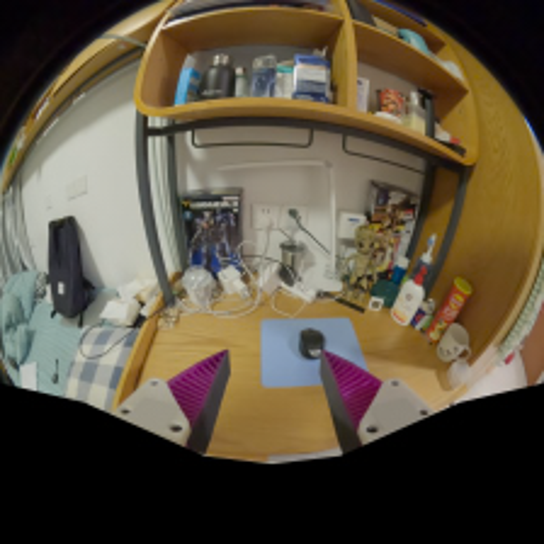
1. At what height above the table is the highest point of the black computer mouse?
~4.5 cm
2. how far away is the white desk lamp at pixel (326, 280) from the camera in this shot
~73.4 cm
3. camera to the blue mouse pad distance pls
~48.3 cm
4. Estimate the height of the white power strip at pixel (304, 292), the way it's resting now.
~3.9 cm
